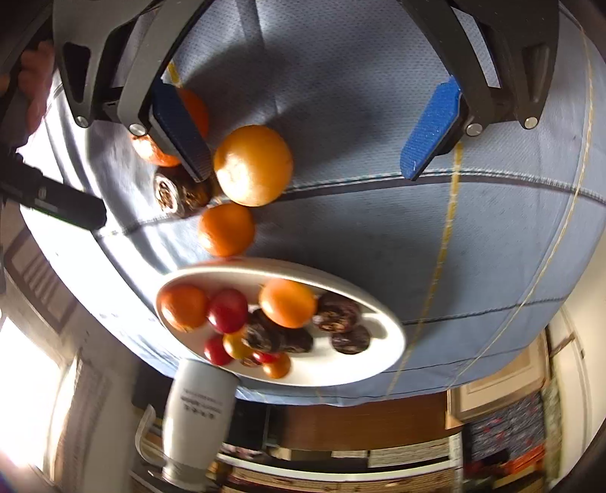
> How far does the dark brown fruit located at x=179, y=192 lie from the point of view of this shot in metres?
Looks like 0.124 m.
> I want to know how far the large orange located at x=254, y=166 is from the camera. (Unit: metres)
It's about 0.099 m away.
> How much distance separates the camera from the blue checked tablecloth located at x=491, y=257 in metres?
It's roughly 0.158 m from the lens.
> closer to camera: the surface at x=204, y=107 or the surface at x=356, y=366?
the surface at x=204, y=107
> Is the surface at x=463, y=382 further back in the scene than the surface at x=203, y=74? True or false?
true
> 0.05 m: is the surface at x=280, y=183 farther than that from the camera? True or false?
true
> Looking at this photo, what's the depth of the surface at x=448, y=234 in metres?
Around 0.151 m.
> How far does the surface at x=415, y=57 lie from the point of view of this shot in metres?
Depth: 0.081 m.
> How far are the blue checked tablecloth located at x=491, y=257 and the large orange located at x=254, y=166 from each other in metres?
They're about 0.202 m apart.
